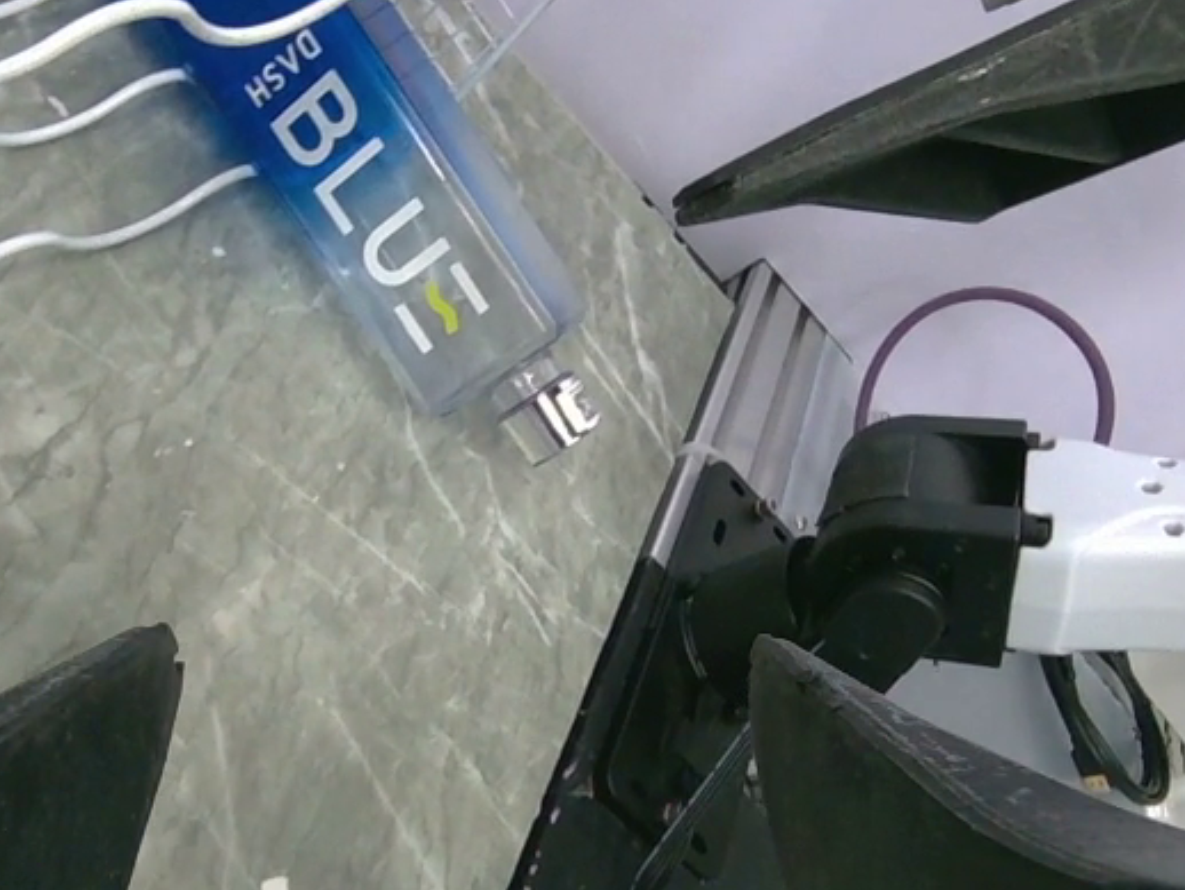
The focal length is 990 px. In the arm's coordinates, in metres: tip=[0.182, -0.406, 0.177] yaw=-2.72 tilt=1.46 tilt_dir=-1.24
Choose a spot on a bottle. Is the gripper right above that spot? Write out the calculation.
Bottle: pixel (344, 122)
Where the gripper would land: (96, 849)
Offset right in the image ≈ 0.007 m
Offset up in the image ≈ 0.221 m
Image right, in the arm's axes = (cos(yaw), sin(yaw)) = (cos(-2.72), sin(-2.72)) = (-0.912, -0.409)
Image up, in the arm's axes = (-sin(yaw), cos(yaw)) = (0.409, -0.912)
Move = offset right × image right + offset up × image up = 0.007 × (-0.912, -0.409) + 0.221 × (0.409, -0.912) = (0.084, -0.204) m
Target = tip + move = (0.182, -0.406) + (0.084, -0.204) = (0.266, -0.610) m
Length of the move = √(0.084² + (-0.204)²) = 0.221 m
Lined up (within 0.02 m)? 0.221 ≥ 0.02, so no
